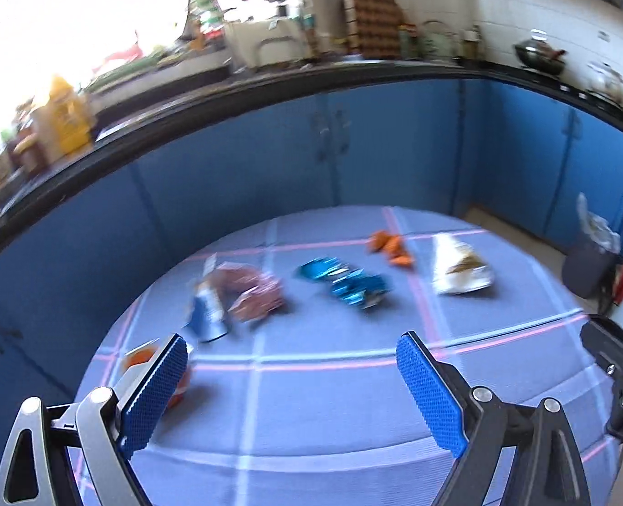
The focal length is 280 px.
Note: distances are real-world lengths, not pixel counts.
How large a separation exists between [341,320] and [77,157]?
406mm

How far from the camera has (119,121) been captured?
618mm

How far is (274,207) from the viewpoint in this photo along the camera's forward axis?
0.533 metres

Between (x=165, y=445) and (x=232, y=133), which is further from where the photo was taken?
(x=232, y=133)

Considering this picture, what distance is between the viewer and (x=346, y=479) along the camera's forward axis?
0.482ft

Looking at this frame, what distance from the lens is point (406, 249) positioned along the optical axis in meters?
0.317

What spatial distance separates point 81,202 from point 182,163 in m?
0.166

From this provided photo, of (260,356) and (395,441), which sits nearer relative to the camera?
(395,441)

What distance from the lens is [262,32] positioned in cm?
71.5

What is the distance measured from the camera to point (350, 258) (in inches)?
12.51

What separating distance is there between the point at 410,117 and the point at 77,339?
93.1 centimetres

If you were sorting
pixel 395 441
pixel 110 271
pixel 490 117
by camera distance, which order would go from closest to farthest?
pixel 395 441
pixel 110 271
pixel 490 117

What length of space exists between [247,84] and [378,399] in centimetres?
49.3

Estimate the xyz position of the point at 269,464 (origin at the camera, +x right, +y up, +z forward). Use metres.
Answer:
(-0.028, -0.152, 0.160)

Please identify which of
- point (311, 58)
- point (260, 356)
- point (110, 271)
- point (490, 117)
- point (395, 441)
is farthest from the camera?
point (490, 117)

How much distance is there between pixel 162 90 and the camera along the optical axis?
2.247ft

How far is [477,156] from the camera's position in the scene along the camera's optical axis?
115.7 centimetres

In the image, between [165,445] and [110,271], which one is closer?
[165,445]

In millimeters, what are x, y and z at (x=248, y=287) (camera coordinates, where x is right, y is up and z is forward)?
(-64, -35, 281)

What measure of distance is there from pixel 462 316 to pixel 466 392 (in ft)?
0.637

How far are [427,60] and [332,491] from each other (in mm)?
1672

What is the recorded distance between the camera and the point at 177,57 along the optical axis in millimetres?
564

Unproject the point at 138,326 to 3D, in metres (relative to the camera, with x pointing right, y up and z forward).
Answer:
(-0.197, -0.083, 0.271)
